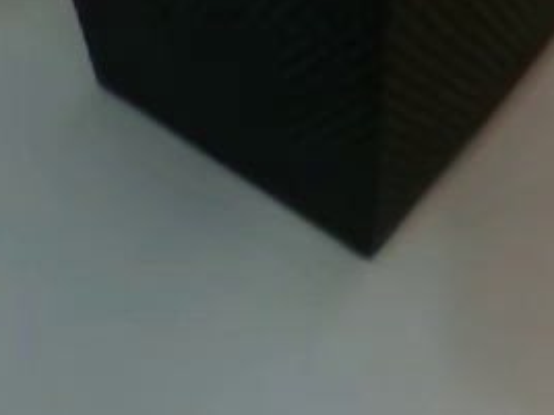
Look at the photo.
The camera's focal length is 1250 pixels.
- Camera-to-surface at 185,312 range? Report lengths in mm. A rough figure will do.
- About 237 mm.
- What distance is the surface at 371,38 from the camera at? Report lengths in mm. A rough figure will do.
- The camera is 188 mm from the surface at 371,38.
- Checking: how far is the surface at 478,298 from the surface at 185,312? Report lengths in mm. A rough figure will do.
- I get 55 mm.
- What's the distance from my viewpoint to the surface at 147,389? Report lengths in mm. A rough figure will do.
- 230 mm from the camera.
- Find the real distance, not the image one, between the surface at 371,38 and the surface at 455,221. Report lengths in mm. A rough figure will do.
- Best guess: 65 mm.
